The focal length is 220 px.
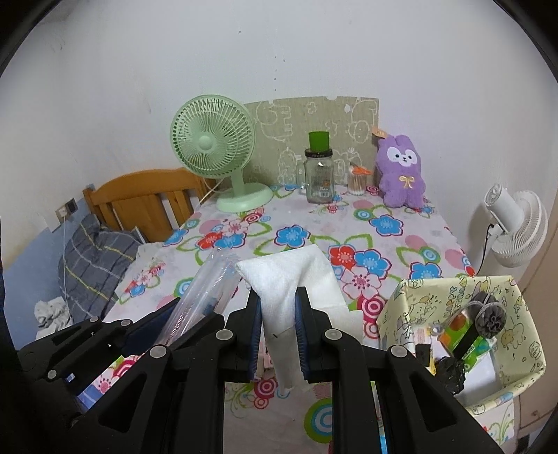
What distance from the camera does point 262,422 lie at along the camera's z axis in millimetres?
178

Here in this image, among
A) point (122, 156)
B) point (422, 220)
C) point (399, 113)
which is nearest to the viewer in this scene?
point (422, 220)

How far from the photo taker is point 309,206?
566 mm

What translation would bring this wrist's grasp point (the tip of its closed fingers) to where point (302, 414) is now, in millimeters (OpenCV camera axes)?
(28, 160, 53)

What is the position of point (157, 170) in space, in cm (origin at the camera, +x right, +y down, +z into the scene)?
(-48.4, -27.7, 74.2)

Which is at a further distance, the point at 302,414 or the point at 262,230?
the point at 262,230

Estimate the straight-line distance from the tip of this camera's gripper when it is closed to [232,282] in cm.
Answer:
3.4

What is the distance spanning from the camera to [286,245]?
0.441 meters

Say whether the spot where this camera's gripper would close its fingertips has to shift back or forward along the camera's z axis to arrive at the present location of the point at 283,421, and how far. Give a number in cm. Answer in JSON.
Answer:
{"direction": "forward", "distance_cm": 4.8}

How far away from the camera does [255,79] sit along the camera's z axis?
0.521 metres

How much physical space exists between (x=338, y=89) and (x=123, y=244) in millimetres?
1073

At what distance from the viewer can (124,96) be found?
58.1 cm

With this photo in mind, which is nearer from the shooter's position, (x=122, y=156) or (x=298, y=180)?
(x=298, y=180)

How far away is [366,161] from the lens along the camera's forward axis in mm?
606

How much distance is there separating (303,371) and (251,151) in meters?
0.487

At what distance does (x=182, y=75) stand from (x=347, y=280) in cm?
79.5

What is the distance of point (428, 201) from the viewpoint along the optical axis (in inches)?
20.60

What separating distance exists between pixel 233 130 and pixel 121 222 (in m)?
0.985

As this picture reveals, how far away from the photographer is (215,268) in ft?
0.445

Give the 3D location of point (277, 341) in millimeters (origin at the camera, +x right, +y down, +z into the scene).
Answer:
(0, 60, 117)

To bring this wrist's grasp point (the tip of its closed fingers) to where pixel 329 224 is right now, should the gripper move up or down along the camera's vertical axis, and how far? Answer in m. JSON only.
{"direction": "up", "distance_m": 0.072}

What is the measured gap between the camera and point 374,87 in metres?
0.462

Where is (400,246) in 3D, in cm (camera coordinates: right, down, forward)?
(25.2, 1.4, 38.8)

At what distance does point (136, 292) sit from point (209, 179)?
481 millimetres

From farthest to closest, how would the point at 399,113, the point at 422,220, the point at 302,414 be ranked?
the point at 399,113 → the point at 422,220 → the point at 302,414

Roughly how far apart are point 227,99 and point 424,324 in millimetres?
546

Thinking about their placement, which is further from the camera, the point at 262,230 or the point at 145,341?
the point at 262,230
